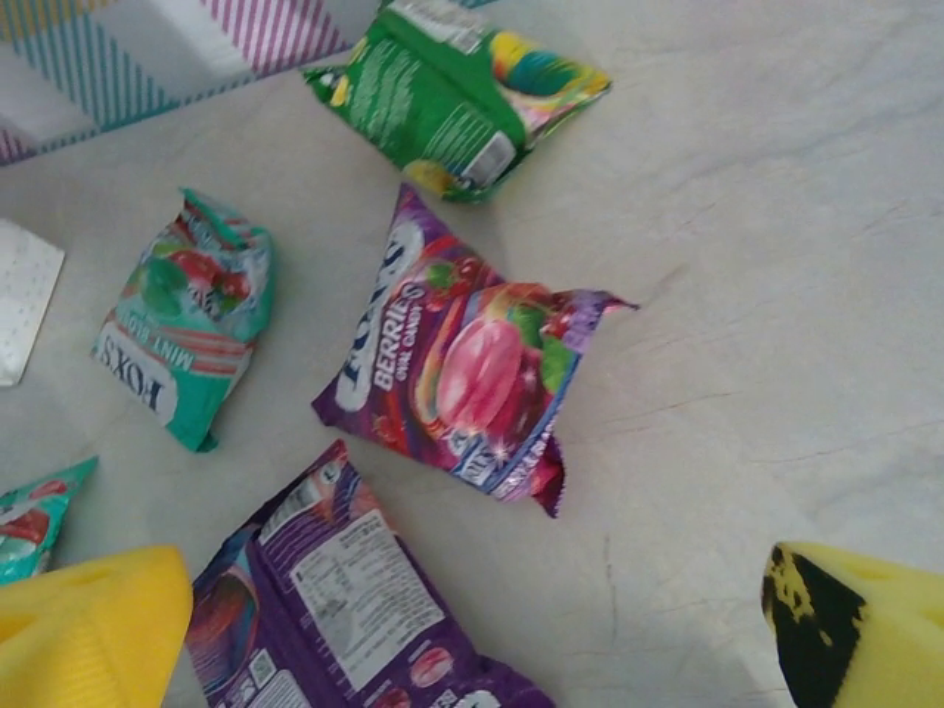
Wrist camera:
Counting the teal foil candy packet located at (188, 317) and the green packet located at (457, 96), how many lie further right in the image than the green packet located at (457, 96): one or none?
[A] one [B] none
[B]
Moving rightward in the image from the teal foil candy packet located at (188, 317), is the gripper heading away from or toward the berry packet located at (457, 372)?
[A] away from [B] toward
[B]
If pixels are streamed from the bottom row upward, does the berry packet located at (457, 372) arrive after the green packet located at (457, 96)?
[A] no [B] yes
[A]
